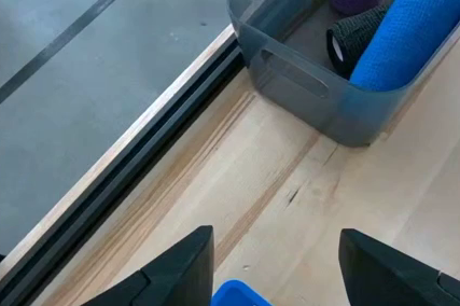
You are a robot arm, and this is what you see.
Q: How far would my fingertips travel in a straight line to get to the blue roll near <413, 31> in centimeters? Return JSON.
A: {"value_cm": 20.2}
